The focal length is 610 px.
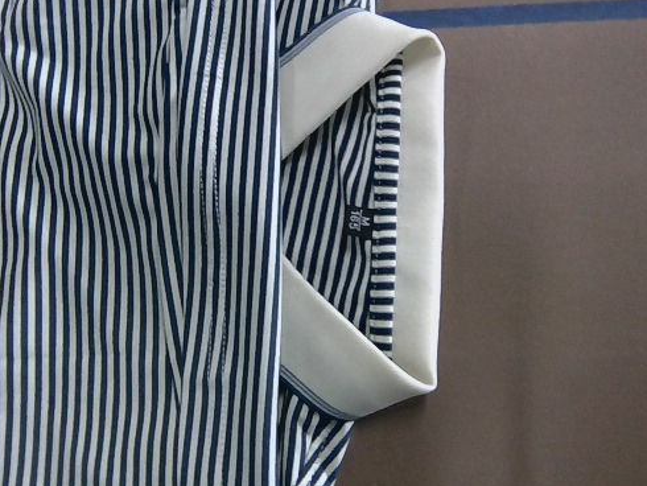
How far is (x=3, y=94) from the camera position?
0.313 meters

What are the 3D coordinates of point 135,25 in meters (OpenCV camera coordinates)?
(-0.096, -0.111, 0.306)

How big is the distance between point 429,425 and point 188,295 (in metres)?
0.125

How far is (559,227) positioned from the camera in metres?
0.280

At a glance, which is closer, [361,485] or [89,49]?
[361,485]

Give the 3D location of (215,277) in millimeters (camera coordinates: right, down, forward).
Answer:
(-49, 16, 280)

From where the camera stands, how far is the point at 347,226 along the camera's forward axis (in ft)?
0.926

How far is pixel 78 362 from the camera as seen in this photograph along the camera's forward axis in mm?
293

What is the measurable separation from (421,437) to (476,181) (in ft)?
0.392

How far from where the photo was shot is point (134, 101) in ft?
0.998

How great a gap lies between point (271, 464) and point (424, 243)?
11.7 centimetres

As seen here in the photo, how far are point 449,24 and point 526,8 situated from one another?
0.120ft

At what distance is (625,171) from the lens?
0.916ft

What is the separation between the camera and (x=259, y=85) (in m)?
0.281

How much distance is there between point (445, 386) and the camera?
27.8 centimetres

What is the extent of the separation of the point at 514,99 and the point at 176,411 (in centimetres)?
21.5

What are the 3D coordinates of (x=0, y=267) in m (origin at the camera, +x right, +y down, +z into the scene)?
(-0.158, 0.012, 0.297)

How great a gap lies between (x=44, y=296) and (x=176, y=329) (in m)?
0.069

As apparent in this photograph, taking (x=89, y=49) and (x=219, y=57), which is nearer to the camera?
(x=219, y=57)

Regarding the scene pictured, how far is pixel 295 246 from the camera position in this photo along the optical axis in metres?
0.287
